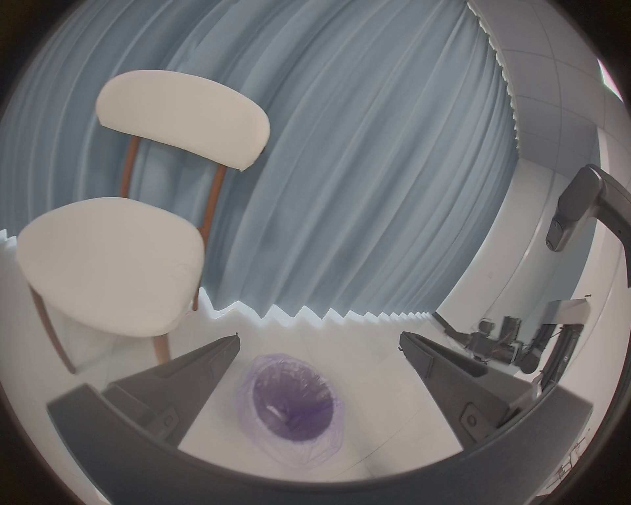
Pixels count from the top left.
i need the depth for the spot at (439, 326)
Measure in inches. 74.9 in
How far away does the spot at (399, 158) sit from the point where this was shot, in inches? 27.6 in
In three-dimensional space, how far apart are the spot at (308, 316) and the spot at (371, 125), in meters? 1.030 m
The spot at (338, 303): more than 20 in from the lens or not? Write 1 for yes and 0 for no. 1
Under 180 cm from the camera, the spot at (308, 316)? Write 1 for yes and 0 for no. 1
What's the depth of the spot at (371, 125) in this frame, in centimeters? 57.7 cm
